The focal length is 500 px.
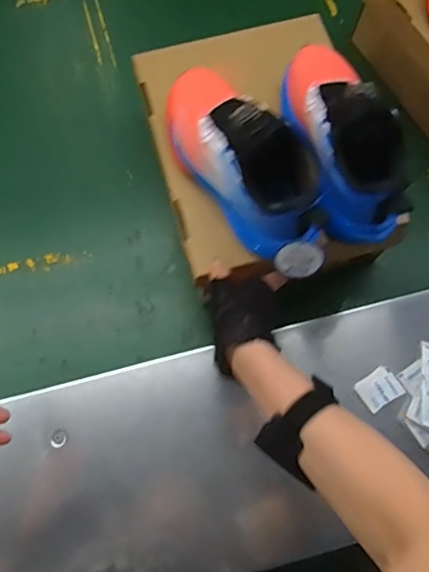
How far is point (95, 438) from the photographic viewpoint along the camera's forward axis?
0.554 metres

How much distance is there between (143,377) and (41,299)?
17.4cm

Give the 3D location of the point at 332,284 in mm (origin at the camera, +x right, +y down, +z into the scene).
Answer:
(142, -2, 612)

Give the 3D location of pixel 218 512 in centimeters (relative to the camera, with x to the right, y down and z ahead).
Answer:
(0.4, 24.6, 55.0)

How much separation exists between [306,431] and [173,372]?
204 mm

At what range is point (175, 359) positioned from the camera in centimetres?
57.5

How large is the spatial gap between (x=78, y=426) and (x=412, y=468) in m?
0.345

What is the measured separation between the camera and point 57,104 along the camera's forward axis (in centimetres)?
77.8

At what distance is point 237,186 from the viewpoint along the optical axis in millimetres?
464

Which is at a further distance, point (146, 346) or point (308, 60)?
point (146, 346)

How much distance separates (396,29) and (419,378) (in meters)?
0.455

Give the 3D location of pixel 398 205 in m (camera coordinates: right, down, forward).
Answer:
(0.159, -0.070, 0.437)

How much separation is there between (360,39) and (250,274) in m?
0.458

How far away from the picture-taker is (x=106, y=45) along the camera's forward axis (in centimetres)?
75.4

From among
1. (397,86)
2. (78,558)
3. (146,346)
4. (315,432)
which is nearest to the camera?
(315,432)

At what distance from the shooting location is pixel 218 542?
0.548m

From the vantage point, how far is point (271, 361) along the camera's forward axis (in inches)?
16.94

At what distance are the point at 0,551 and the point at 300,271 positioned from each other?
417 millimetres

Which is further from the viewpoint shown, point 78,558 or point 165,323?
point 165,323

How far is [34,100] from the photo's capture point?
774 mm

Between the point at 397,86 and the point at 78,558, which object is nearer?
the point at 78,558

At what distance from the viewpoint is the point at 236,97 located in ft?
1.666

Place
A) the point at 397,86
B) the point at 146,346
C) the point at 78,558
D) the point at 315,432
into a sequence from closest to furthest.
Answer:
the point at 315,432 < the point at 78,558 < the point at 146,346 < the point at 397,86
